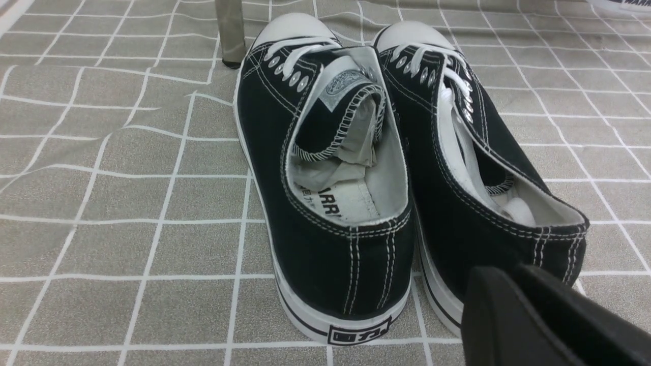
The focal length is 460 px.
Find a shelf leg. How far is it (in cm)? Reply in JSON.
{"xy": [229, 30], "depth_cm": 38.0}
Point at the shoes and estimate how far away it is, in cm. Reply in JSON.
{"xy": [335, 264], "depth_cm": 18.6}
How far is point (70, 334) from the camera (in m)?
0.220
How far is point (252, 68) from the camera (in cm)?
30.9
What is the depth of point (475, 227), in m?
0.201
